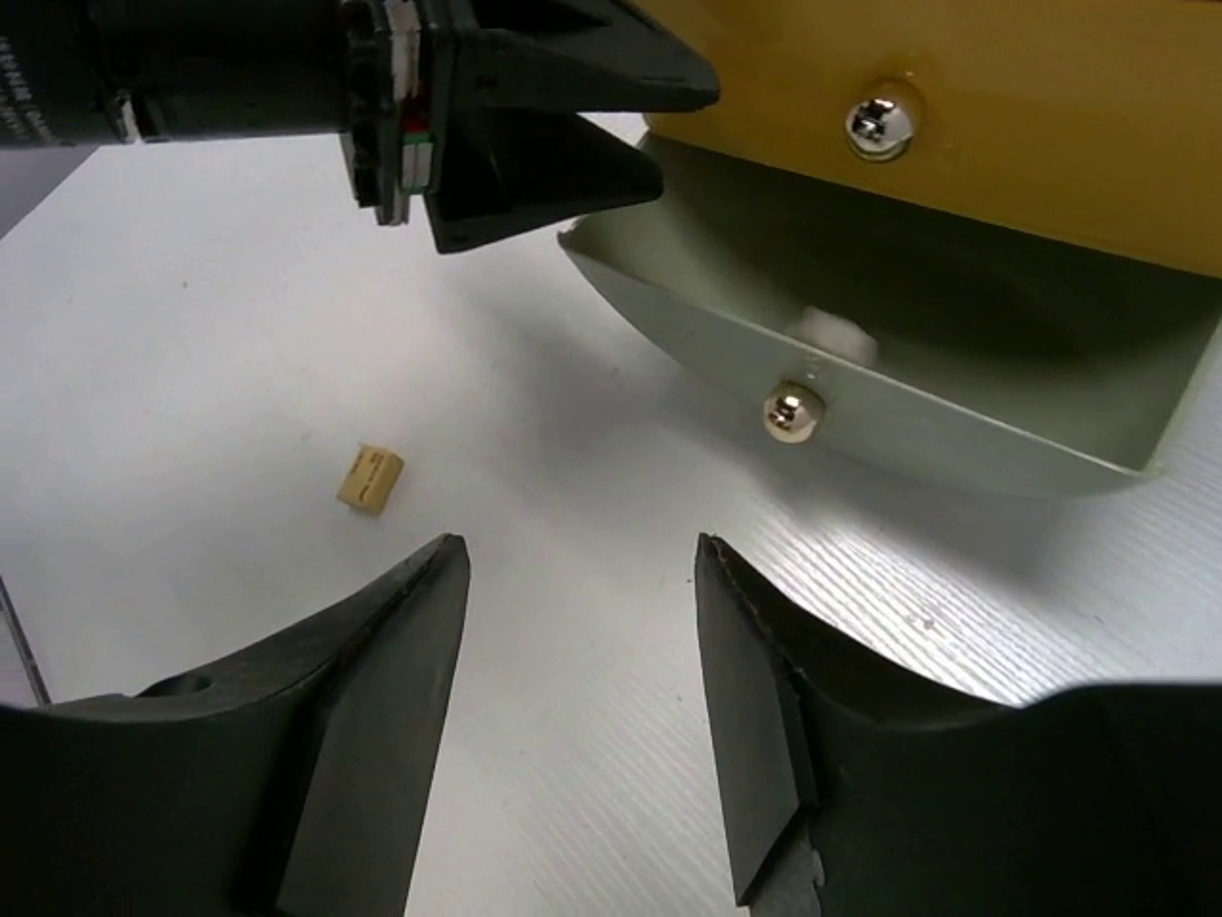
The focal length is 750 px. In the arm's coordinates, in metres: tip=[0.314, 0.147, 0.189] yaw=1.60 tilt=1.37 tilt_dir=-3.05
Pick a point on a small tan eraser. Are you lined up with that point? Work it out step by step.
Small tan eraser: pixel (371, 478)
Where the gripper would land if it went straight down: (730, 705)
Gap right in the image ≈ -0.179 m
Gap up in the image ≈ 0.121 m
Image right, in the arm's axes = (cos(yaw), sin(yaw)) = (cos(1.60), sin(1.60)) = (-0.029, 1.000)
Image up, in the arm's axes = (-sin(yaw), cos(yaw)) = (-1.000, -0.029)
Move = gap right * image right + gap up * image up = -0.179 * (-0.029, 1.000) + 0.121 * (-1.000, -0.029) = (-0.116, -0.183) m
Target = tip + move = (0.314, 0.147) + (-0.116, -0.183) = (0.198, -0.036) m
Length of the move = sqrt((-0.116)^2 + (-0.183)^2) = 0.217 m
Lined up (within 0.02 m)? 0.217 >= 0.02, so no
